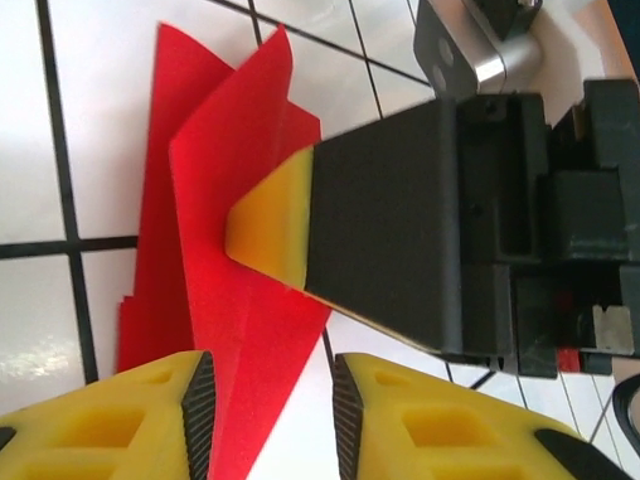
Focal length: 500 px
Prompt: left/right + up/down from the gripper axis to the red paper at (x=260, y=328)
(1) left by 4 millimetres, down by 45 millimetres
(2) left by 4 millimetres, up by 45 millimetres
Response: (1)

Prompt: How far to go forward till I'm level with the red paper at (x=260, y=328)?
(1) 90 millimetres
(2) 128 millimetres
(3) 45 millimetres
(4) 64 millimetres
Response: (4)

